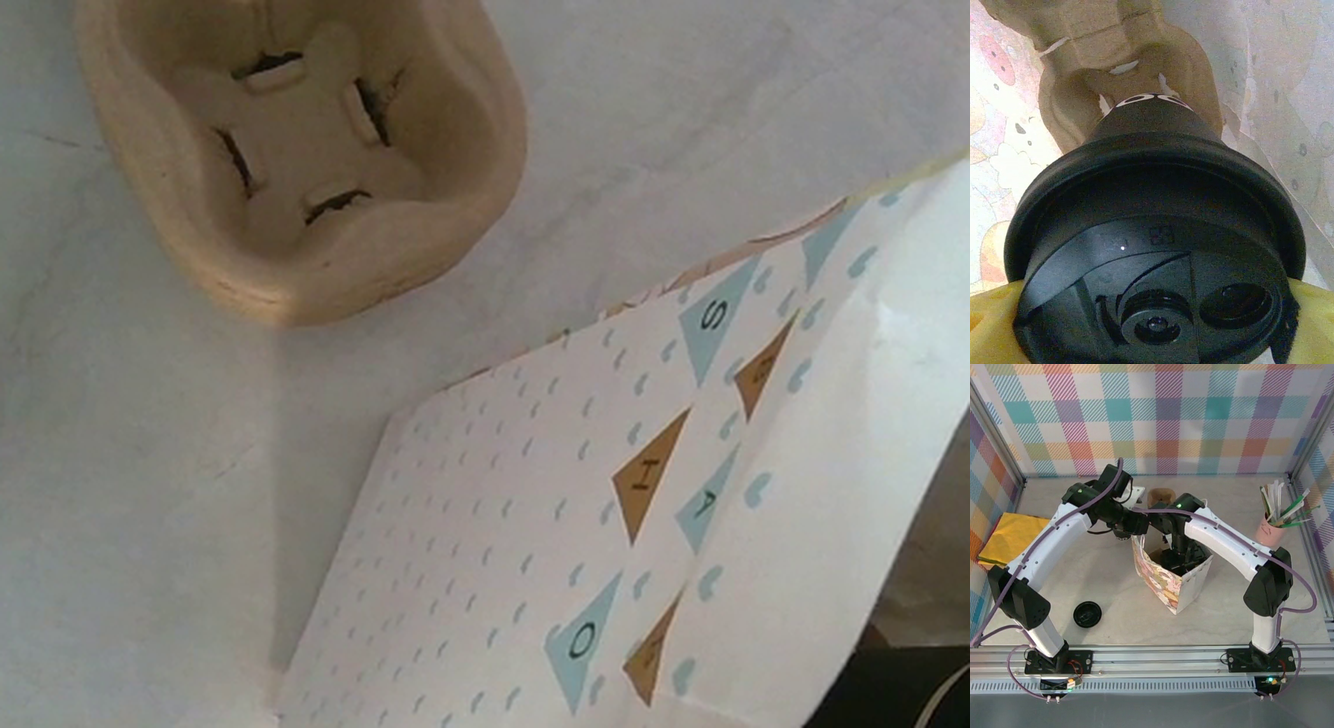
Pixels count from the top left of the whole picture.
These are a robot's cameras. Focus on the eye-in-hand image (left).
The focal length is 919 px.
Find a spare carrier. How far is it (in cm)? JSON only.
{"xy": [299, 110], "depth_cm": 27.6}
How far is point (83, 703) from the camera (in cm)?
28.9
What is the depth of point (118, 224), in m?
0.294
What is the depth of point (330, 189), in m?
0.278
